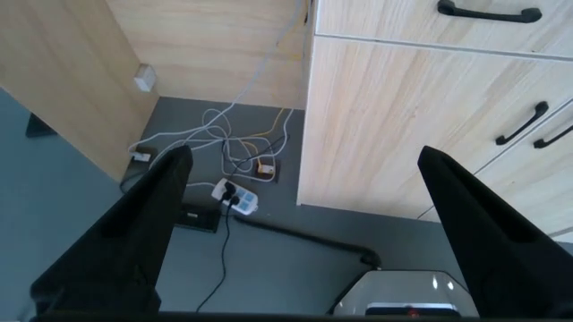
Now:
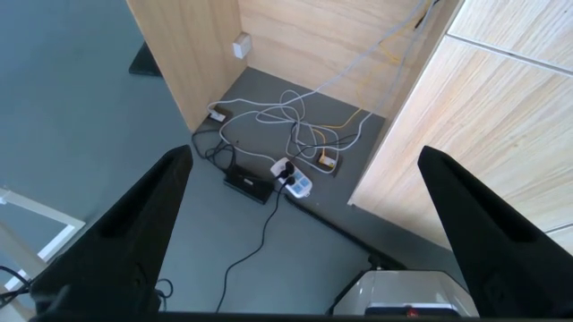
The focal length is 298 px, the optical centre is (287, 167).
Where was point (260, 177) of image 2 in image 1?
[204, 206]
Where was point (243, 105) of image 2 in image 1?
[166, 138]
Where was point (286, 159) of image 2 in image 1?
[225, 180]
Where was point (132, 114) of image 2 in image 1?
[45, 181]
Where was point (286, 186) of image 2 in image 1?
[232, 207]
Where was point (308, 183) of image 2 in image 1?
[253, 197]
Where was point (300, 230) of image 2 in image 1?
[258, 246]
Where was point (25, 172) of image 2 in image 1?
out of view
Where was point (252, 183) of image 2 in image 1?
[196, 215]
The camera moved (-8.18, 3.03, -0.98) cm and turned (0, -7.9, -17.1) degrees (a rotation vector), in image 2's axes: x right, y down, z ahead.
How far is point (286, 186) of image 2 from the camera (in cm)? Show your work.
In image 1: (232, 207)
Lens distortion: small
With the camera's turn undone = (232, 207) rotated by (0, 7.9, 17.1) degrees = (264, 195)
Parallax in x = 264 − 286 = -22 px
Pixels from centre = 264 − 287 = -23 px
Depth = (focal length × move right − pixels from centre × move ahead) ÷ parallax = (298 × (-8.18) − (-23) × (-0.98)) ÷ (-22) = (-2437.64 − 22.54) ÷ (-22) = -2460.18 ÷ (-22) = 111.8 cm
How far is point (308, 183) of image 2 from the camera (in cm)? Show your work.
In image 1: (253, 197)
Lens distortion: small
With the camera's turn undone = (253, 197) rotated by (0, 7.9, 17.1) degrees = (286, 192)
Parallax in x = 286 − 308 = -22 px
Pixels from centre = 286 − 287 = -1 px
Depth = (focal length × move right − pixels from centre × move ahead) ÷ parallax = (298 × (-8.18) − (-1) × (-0.98)) ÷ (-22) = (-2437.64 − 0.98) ÷ (-22) = -2438.62 ÷ (-22) = 110.8 cm
